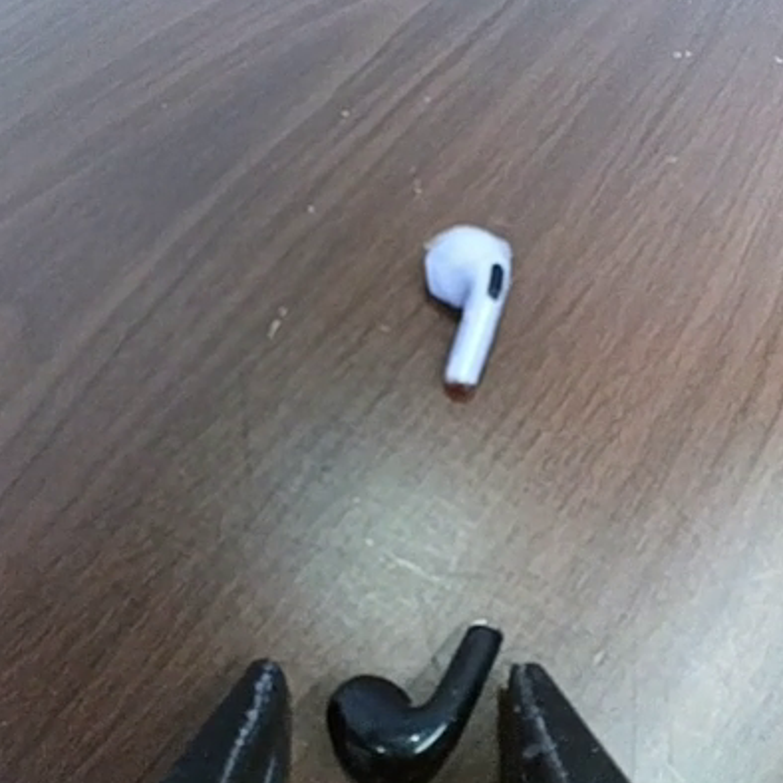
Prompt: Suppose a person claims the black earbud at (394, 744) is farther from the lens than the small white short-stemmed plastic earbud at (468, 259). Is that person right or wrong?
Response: wrong

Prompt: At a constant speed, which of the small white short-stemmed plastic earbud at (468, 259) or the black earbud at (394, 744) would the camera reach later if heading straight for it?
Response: the small white short-stemmed plastic earbud

